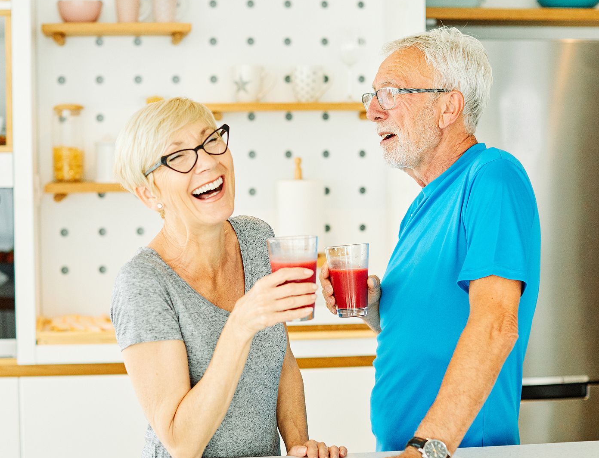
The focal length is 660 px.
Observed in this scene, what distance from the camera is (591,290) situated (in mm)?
2577

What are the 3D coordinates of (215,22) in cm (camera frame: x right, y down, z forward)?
(-39, -96, 304)

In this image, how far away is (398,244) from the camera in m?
1.54

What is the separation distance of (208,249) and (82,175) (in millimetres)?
1848

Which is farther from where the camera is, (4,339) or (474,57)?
(4,339)

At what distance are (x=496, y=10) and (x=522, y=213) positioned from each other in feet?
6.90

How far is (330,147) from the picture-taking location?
312 centimetres

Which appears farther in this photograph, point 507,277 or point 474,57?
point 474,57

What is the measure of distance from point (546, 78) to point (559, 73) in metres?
0.05

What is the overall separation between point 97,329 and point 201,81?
1.21 m

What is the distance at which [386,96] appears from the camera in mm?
1466

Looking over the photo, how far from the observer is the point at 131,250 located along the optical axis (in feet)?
10.0

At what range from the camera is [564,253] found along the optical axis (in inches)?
101

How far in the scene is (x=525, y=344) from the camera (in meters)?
1.33

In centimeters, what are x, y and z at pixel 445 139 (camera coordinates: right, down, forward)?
(32, -20, 145)

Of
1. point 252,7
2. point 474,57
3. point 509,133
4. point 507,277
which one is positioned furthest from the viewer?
point 252,7

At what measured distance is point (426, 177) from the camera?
152 centimetres

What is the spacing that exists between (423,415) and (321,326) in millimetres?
1389

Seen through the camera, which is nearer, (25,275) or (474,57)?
(474,57)

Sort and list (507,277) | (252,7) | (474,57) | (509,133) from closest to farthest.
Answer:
(507,277)
(474,57)
(509,133)
(252,7)

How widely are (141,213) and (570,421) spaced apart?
204cm

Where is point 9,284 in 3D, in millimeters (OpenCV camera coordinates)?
(-1182, 224, 2667)

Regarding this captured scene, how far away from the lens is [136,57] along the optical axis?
3.01 m
